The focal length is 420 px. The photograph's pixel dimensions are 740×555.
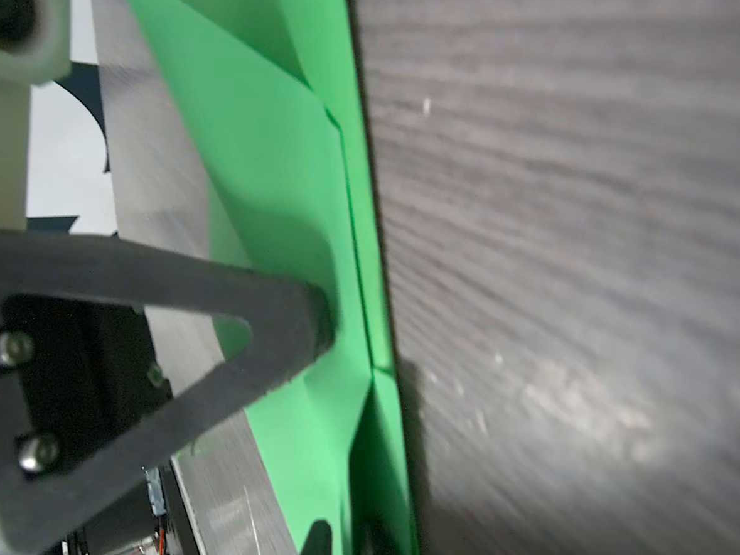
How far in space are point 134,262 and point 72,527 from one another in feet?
0.178

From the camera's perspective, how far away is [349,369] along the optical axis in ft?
0.299

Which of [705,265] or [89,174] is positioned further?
[89,174]

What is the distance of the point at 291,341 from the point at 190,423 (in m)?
0.028

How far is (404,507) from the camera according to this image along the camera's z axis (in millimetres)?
80

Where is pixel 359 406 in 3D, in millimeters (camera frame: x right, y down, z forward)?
(-3, 26, 88)

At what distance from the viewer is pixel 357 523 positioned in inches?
3.58

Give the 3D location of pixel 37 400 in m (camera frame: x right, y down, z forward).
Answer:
(-0.071, 0.025, 0.085)

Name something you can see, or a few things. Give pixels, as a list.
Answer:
- paper (273, 145)

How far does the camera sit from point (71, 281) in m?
0.083

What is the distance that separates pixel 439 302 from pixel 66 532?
9.0cm

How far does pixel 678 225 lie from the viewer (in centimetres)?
4.2

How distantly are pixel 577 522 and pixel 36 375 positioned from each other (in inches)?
4.08

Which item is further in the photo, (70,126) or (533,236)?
(70,126)

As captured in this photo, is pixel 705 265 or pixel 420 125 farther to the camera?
pixel 420 125

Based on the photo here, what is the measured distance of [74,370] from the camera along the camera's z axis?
95 mm

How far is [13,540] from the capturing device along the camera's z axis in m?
0.080

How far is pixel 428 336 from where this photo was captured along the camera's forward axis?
7.2cm
